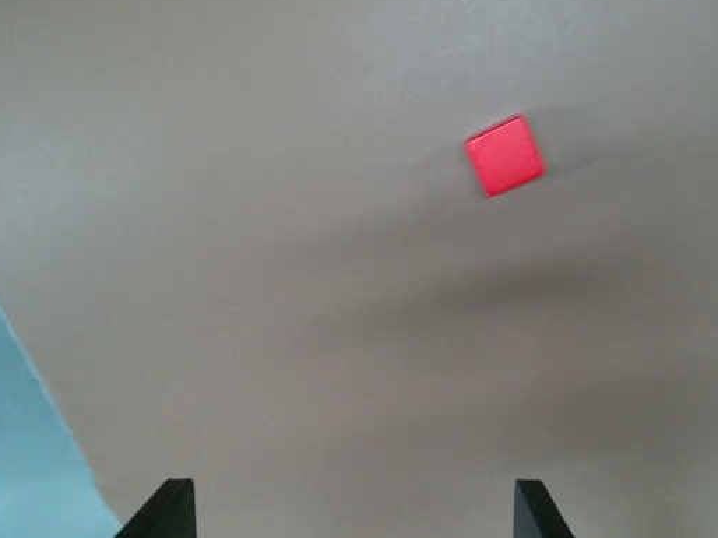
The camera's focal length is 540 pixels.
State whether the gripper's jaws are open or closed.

Open

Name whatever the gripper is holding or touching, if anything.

Nothing

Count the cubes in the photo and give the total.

There is one cube.

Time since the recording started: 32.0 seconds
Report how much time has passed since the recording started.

32.0 seconds have passed since the recording started.

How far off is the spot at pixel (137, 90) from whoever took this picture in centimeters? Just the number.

51.7

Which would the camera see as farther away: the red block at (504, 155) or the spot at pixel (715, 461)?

spot at pixel (715, 461)

